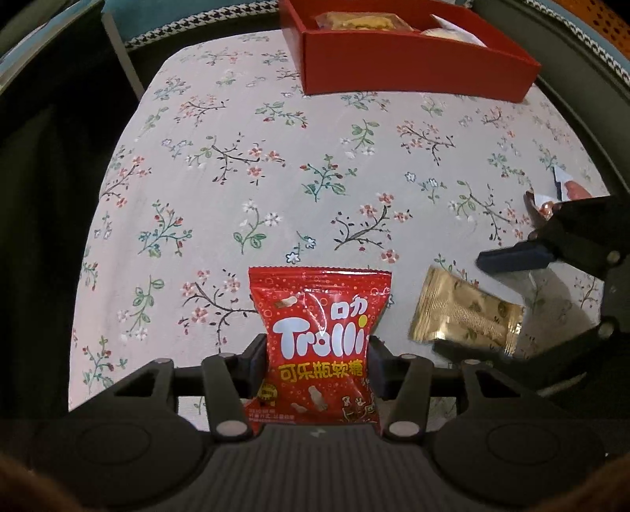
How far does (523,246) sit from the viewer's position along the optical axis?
0.150 m

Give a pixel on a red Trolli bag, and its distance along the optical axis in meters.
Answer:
[321,342], 0.140 meters

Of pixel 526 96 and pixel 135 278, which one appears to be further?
pixel 526 96

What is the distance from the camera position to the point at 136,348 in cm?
16.6

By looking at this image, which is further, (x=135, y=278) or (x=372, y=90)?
(x=372, y=90)

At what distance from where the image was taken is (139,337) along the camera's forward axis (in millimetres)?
169

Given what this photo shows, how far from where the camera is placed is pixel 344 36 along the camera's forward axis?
0.606 ft

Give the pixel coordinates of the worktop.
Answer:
(275,177)

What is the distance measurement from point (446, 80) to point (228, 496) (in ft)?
1.144

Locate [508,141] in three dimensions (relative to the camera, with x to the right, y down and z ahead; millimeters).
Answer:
(199, -138, 235)

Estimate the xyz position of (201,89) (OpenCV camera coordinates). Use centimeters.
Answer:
(-12.6, -20.0, 25.6)

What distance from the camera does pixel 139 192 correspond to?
208 mm

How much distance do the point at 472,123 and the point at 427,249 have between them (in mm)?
166

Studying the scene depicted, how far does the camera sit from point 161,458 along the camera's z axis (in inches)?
1.76

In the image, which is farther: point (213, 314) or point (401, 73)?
point (401, 73)

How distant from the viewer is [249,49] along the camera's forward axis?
0.940ft

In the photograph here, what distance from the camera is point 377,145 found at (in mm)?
223

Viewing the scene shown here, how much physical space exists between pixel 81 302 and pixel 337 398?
20.2 centimetres

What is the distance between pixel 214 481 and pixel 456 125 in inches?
12.24
